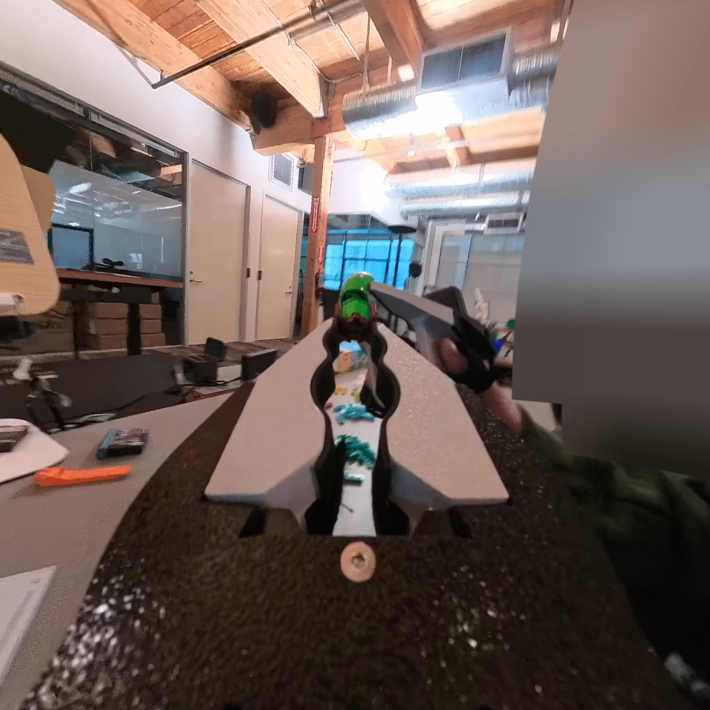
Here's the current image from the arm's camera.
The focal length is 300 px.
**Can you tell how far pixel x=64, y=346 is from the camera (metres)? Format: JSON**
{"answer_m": 3.125}

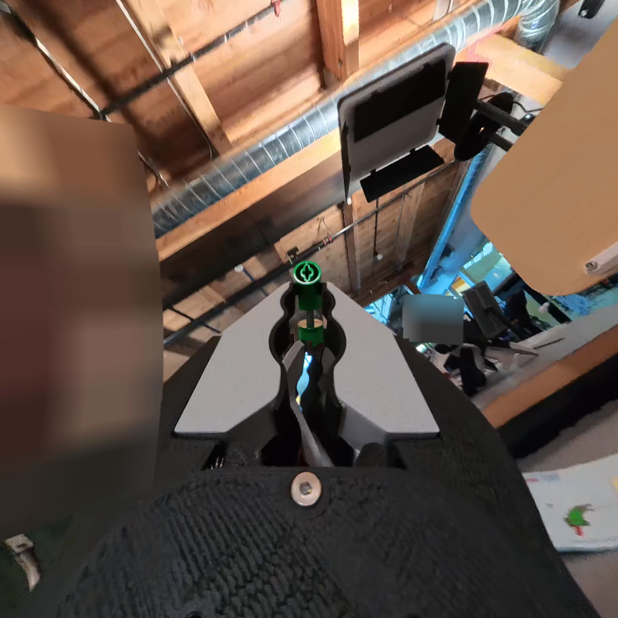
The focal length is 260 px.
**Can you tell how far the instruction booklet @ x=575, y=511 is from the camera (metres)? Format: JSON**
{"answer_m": 0.232}

